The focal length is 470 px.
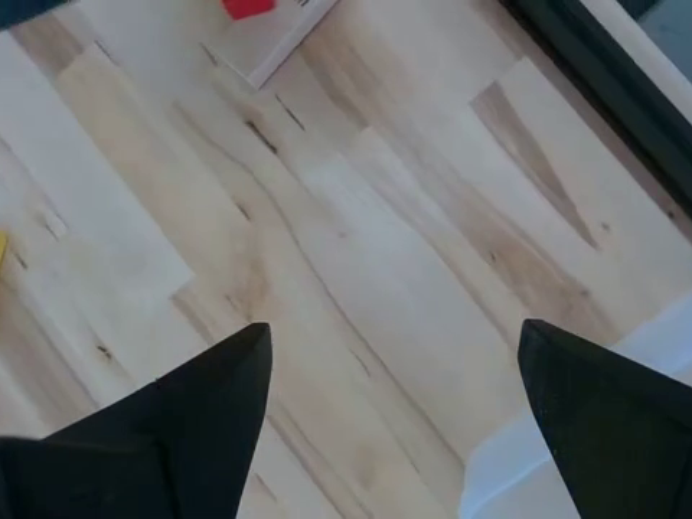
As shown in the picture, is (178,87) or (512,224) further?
(178,87)

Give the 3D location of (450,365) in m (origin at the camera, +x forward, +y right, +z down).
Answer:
(0.254, 0.057, 0.058)

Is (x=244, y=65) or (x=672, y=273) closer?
(x=672, y=273)

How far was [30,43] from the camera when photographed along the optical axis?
289 mm

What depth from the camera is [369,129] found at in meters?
0.263

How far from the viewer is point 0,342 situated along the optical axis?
0.934 ft

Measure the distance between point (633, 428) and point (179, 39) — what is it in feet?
0.974

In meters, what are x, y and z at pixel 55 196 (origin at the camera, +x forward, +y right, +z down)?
(0.284, -0.176, -0.038)

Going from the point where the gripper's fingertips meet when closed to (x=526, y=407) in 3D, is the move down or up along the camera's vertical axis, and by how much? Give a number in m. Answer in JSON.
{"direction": "down", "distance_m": 0.060}

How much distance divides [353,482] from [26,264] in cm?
23.3

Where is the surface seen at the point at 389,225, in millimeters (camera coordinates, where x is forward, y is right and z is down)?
(260, 25, -19)

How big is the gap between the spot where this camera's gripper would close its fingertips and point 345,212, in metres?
0.162

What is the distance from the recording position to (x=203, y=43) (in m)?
0.276

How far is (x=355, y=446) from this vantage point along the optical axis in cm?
25.8

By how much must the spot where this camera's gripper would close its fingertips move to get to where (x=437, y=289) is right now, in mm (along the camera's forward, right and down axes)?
(147, 38, -3)

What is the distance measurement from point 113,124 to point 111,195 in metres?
0.042

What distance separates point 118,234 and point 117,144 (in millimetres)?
53

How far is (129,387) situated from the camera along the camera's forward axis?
275 millimetres

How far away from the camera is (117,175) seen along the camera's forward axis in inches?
11.02

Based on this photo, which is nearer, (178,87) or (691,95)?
(691,95)

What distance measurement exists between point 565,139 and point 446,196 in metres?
0.071

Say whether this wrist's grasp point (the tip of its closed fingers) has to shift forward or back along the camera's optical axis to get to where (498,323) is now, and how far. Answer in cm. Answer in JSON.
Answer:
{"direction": "forward", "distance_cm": 14.3}

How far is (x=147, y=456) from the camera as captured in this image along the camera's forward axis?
5.6 centimetres

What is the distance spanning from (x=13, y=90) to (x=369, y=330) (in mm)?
263

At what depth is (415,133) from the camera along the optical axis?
26.0 cm
